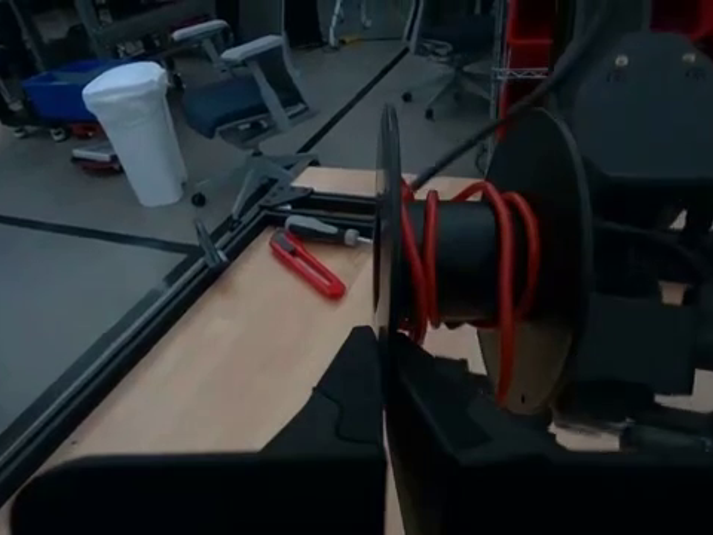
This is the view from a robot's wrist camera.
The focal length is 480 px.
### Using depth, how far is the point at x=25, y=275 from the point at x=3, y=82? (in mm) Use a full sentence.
The distance separating the point at x=25, y=275 and the point at x=3, y=82 is roughly 2237 mm.

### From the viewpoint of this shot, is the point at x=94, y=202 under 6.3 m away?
Yes

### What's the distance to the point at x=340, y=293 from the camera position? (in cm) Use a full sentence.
The distance between the lens and the point at x=340, y=293 is 53.0 cm.

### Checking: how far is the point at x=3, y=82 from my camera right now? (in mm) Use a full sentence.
Looking through the camera, the point at x=3, y=82 is about 3447 mm away.

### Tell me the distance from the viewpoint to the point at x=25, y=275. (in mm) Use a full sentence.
The camera sees the point at x=25, y=275 at a depth of 2106 mm.

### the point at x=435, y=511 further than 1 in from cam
Yes

